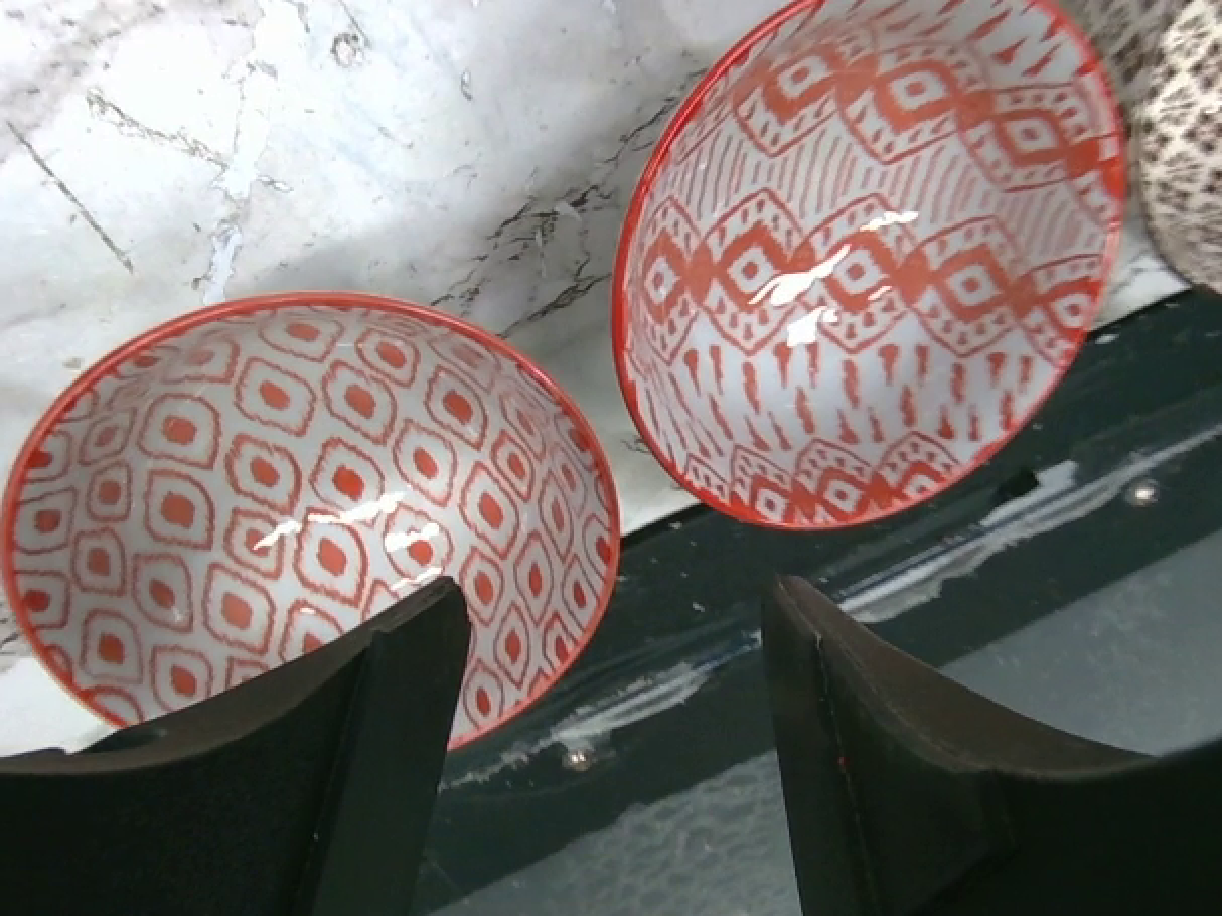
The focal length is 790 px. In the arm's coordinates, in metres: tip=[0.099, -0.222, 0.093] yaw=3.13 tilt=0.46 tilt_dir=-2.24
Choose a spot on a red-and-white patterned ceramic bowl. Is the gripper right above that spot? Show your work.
Red-and-white patterned ceramic bowl: at (278, 462)
Going straight down, the gripper lands at: (573, 502)
Error right in the picture ≈ -0.066 m
Error up in the picture ≈ 0.000 m
Picture right, in the arm's axes = (cos(yaw), sin(yaw)) = (cos(3.13), sin(3.13)) = (-1.000, 0.012)
Picture up, in the arm's axes = (-sin(yaw), cos(yaw)) = (-0.012, -1.000)
Move = error right × picture right + error up × picture up = -0.066 × (-1.000, 0.012) + 0.000 × (-0.012, -1.000) = (0.066, -0.001) m
Goal = tip + move = (0.099, -0.222) + (0.066, -0.001) = (0.165, -0.223) m
Length of the move = √(0.066² + (-0.001)²) = 0.066 m
Lined up (within 0.02 m)? 0.066 ≥ 0.02, so no
